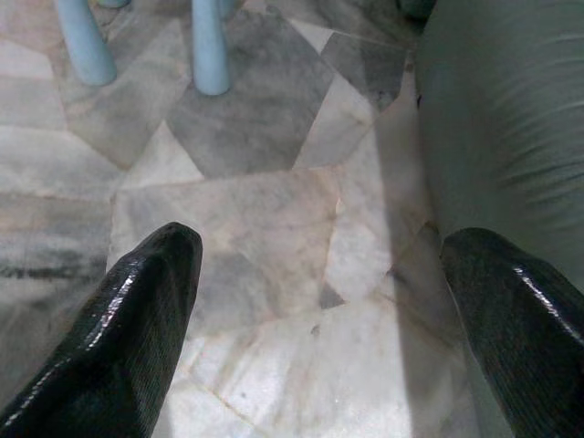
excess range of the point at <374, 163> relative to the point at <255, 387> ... 22.8 centimetres
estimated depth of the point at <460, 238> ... 9.4 centimetres
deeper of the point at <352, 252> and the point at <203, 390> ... the point at <352, 252>
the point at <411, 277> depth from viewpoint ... 81.7 centimetres
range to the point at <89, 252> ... 71.8 centimetres
